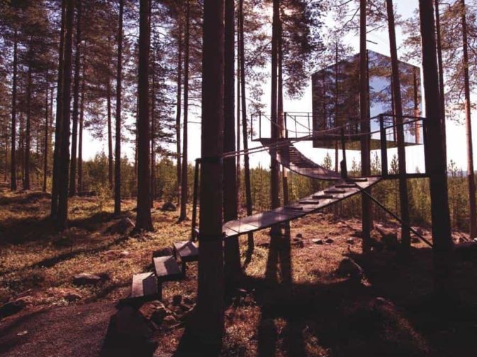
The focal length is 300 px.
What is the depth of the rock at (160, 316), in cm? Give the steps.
Edges: (162, 308), (154, 322)
True span ≈ 25.7 cm
Span in pixels = √((162 − 154)² + (322 − 308)²) = 16 px
Distance from the camera = focal length × true span / span in pixels = 300 × 25.7 / 16 = 481.9 cm
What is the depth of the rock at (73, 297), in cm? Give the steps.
Edges: (63, 297), (81, 296)
True span ≈ 33.4 cm
Span in pixels = √((81 − 63)² + (297 − 296)²) = 18 px
Distance from the camera = focal length × true span / span in pixels = 300 × 33.4 / 18 = 556.7 cm
